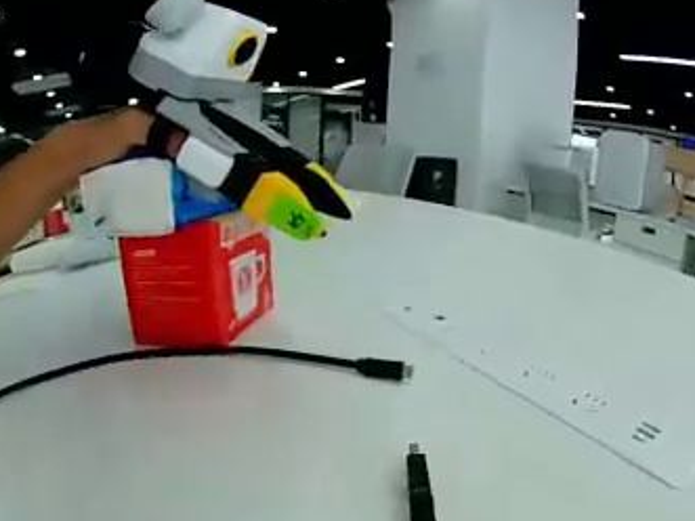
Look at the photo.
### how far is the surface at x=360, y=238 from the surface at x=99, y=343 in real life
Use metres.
0.433 m

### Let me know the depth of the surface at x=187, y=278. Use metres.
0.296 m

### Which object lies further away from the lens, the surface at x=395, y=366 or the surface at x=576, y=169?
the surface at x=576, y=169

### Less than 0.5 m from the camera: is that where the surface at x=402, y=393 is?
yep

